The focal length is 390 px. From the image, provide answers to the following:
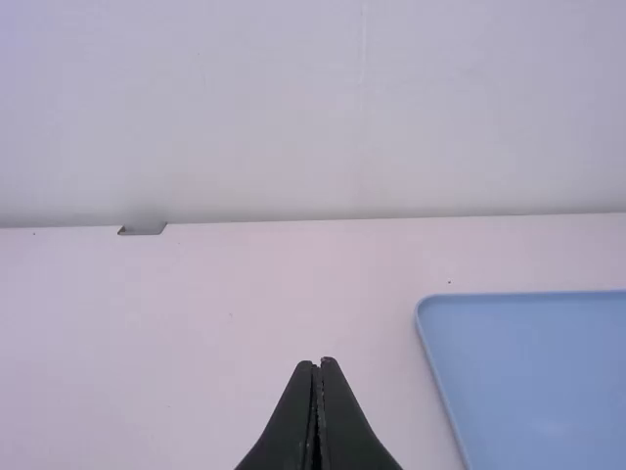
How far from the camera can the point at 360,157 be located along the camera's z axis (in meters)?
0.557

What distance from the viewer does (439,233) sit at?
544mm

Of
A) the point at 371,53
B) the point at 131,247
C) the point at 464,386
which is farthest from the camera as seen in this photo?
the point at 131,247

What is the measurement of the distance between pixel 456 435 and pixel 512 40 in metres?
0.464

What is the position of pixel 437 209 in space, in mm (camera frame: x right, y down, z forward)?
(194, -48, 603)

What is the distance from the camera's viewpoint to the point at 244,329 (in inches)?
15.15

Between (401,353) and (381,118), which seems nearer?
(401,353)

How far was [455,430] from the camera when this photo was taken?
0.283 m

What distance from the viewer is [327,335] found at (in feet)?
1.238

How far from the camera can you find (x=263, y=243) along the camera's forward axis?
52.6cm

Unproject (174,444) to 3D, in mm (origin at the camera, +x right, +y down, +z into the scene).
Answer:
(-104, 152, 283)

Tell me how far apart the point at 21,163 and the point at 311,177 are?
42.4 centimetres

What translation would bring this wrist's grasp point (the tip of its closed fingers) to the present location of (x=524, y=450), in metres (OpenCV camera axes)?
(0.150, 0.116, 0.177)

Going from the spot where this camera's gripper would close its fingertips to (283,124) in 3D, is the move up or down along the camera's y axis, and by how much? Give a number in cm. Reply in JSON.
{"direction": "up", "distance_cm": 19.3}

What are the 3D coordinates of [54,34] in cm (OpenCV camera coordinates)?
(-32.1, -25.3, 46.9)

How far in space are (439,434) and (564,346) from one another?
6.36 inches

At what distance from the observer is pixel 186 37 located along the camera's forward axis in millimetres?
473

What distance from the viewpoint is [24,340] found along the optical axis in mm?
373

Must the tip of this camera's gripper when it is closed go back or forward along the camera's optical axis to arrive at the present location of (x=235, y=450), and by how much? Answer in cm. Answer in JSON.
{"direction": "forward", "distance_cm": 18.4}

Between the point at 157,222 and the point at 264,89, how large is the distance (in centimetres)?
27.0

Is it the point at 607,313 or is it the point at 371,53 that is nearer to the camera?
the point at 607,313

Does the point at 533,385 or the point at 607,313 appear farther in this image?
the point at 607,313

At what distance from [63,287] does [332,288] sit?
1.031ft

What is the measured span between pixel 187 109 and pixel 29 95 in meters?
0.207

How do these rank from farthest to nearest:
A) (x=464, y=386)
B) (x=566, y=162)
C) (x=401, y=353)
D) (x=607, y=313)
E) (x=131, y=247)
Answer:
(x=566, y=162)
(x=131, y=247)
(x=607, y=313)
(x=401, y=353)
(x=464, y=386)

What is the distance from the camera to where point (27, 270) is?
1.556 feet

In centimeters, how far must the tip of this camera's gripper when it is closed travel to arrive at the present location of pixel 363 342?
28.6
